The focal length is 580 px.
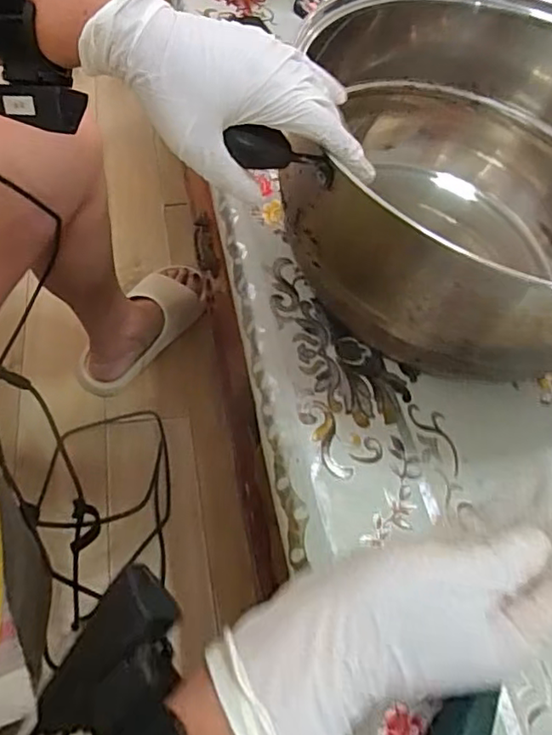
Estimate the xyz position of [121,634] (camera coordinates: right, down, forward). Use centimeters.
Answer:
(-7.5, 10.8, 31.2)

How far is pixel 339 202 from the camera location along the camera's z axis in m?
0.364

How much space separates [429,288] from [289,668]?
198mm

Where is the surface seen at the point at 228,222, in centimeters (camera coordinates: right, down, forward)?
(-4.7, -14.4, 54.1)

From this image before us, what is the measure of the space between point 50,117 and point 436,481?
35.6cm

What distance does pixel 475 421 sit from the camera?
493 millimetres

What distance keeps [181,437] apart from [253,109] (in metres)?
0.654

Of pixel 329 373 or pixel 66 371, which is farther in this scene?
pixel 66 371

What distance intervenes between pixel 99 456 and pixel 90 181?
0.429 metres

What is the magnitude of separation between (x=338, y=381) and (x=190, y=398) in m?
0.467

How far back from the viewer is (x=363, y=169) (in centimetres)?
34.1

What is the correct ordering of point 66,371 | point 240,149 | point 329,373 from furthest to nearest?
point 66,371
point 329,373
point 240,149

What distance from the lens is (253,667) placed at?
0.313 m

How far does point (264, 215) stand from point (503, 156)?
0.206 meters

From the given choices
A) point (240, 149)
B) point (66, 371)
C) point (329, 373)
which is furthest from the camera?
point (66, 371)

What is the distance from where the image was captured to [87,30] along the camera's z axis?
264 mm

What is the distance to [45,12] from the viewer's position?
263 millimetres

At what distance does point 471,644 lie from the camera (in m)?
0.321

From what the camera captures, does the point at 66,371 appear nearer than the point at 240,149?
No

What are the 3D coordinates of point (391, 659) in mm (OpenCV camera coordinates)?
(42, 107, 310)

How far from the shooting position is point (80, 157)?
0.511m

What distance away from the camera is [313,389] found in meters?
0.473
